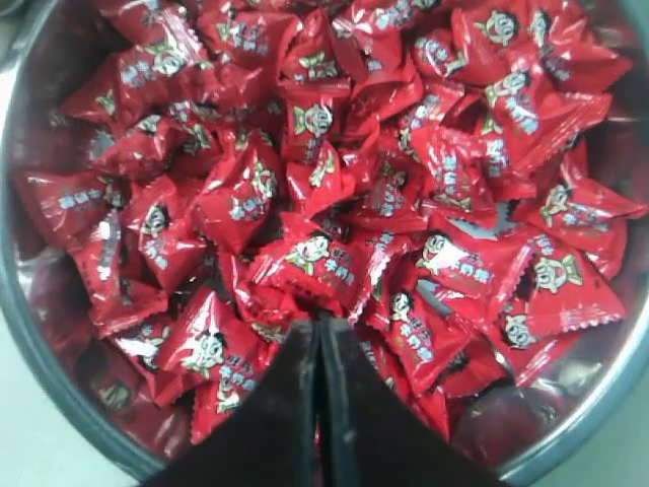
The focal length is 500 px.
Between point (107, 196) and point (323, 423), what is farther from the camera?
point (107, 196)

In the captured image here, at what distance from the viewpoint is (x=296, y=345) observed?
0.330 feet

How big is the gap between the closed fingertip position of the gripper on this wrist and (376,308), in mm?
58

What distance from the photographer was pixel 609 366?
153 millimetres

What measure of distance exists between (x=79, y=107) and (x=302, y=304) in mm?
114

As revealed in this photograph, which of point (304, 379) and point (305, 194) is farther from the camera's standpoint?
point (305, 194)

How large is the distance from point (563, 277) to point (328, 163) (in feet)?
0.28

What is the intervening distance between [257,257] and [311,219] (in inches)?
0.90

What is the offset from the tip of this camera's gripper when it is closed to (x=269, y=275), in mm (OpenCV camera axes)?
(-17, -14, 46)

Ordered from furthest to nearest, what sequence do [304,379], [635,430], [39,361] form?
1. [635,430]
2. [39,361]
3. [304,379]

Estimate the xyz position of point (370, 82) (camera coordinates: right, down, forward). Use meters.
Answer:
(0.017, -0.050, 0.177)

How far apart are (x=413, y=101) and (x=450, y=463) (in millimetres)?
137

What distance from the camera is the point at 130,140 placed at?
0.594 ft

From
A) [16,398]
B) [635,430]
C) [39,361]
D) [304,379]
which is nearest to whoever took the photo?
[304,379]

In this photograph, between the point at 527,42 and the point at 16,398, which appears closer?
the point at 527,42

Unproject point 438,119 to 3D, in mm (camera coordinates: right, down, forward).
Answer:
(40, -36, 175)

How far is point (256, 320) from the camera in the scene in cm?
16.0

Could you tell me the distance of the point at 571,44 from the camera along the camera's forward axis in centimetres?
16.7

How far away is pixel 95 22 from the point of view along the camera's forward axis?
0.19 m

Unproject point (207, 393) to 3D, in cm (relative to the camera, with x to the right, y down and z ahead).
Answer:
(-4.2, 6.2, 18.4)

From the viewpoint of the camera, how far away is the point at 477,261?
0.17m

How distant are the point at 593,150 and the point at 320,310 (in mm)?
115

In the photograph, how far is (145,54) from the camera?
0.590ft

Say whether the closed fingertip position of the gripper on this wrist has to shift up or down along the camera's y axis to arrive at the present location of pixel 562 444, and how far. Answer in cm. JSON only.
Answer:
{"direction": "down", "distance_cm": 3.4}

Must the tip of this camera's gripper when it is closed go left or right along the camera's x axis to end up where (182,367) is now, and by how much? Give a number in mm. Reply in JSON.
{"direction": "left", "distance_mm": 46}

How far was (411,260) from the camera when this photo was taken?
18.5 cm

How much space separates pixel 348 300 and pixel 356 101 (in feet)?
0.24
